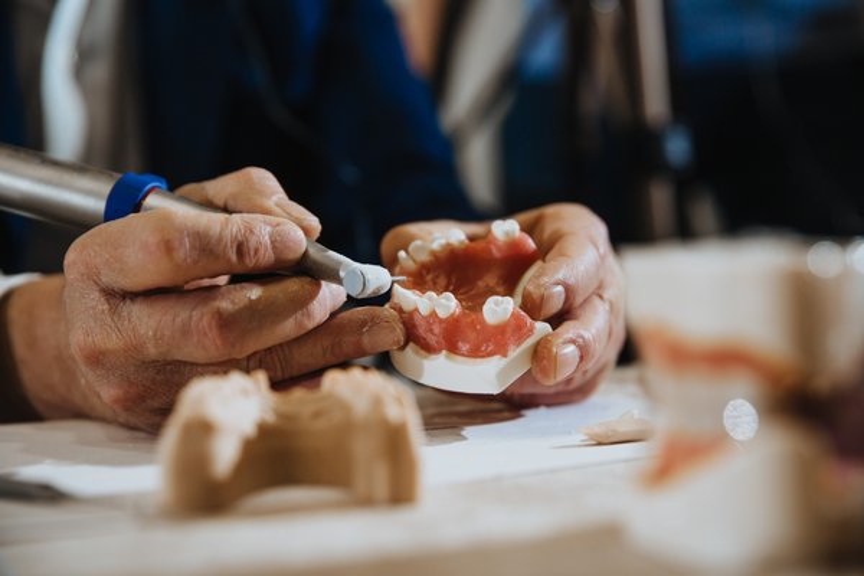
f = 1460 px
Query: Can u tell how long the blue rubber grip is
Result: 2.1 cm.
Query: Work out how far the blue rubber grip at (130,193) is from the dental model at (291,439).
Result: 12.7 cm.
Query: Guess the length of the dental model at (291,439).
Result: 6.3 cm.
